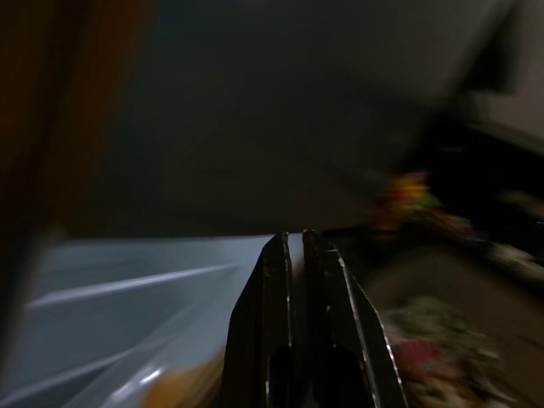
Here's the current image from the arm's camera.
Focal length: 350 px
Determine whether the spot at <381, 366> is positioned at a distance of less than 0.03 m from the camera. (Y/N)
N.
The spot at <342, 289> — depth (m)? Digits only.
0.078
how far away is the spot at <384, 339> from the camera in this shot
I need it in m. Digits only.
0.069
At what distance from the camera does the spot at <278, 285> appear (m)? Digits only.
0.077
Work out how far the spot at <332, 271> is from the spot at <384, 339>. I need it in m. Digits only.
0.019
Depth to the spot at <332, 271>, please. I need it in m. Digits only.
0.082
